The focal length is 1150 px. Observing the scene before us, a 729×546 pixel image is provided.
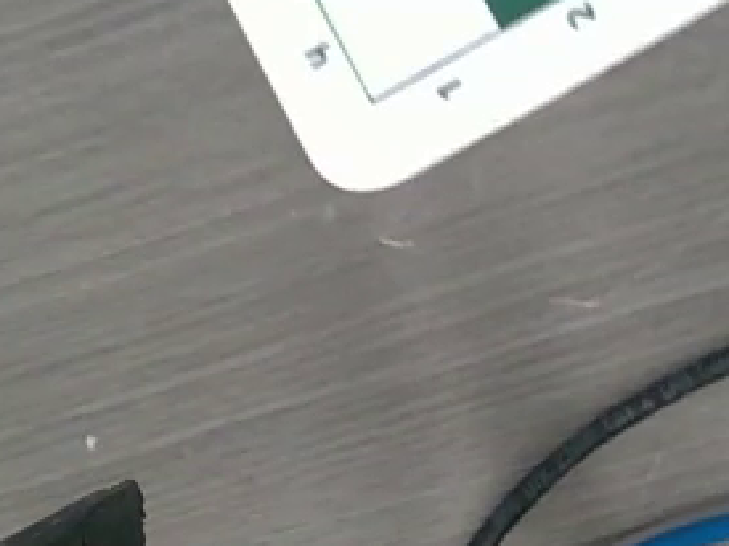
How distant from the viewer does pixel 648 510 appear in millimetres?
275

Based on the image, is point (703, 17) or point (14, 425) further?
point (14, 425)

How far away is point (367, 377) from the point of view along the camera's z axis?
0.294 m

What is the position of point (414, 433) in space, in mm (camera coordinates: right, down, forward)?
(13, 41, 289)

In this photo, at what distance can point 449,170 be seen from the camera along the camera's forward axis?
297mm

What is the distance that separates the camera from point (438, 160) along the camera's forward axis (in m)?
0.297

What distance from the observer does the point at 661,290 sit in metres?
0.282

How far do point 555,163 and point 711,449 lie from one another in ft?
0.268

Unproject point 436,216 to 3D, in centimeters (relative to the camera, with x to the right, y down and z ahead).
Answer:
(1.9, -1.4, 29.6)

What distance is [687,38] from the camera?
0.946 ft

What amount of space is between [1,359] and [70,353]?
0.064ft

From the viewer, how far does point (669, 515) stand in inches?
10.77

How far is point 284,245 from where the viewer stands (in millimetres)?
303

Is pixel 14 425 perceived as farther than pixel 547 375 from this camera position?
Yes

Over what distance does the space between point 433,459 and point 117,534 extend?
153 millimetres

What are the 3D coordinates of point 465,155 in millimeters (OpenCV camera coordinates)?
(27, -30, 296)

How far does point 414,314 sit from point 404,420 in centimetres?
2.7

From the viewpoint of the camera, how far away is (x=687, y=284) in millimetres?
280

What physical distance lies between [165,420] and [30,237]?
0.062 m

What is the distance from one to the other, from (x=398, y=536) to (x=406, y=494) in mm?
11
